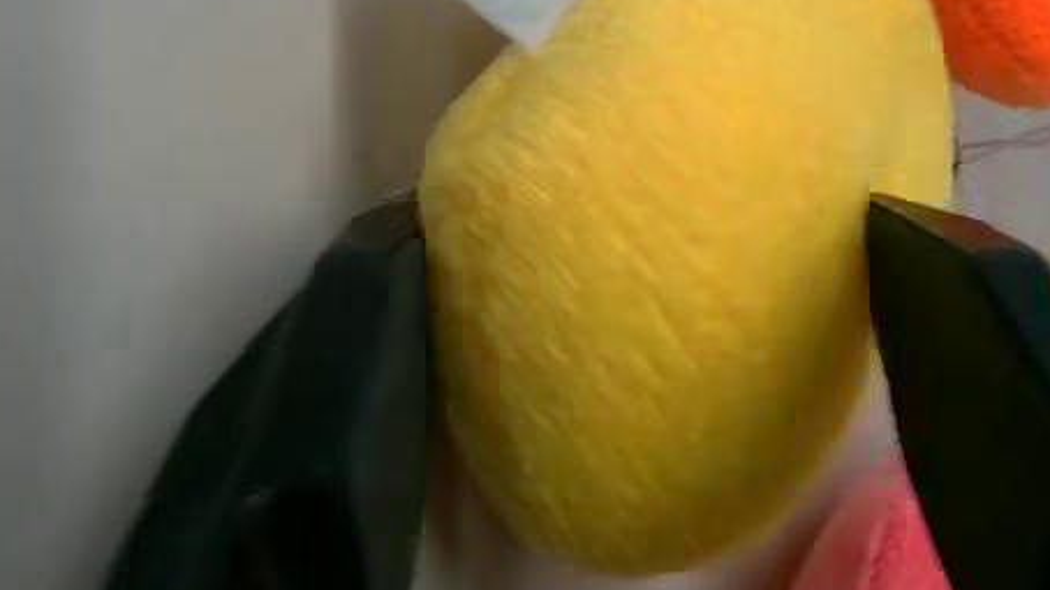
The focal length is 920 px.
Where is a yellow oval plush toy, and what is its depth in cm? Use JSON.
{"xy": [648, 186], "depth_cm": 8.4}
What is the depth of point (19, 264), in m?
0.074
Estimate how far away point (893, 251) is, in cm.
9.1
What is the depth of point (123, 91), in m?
0.084
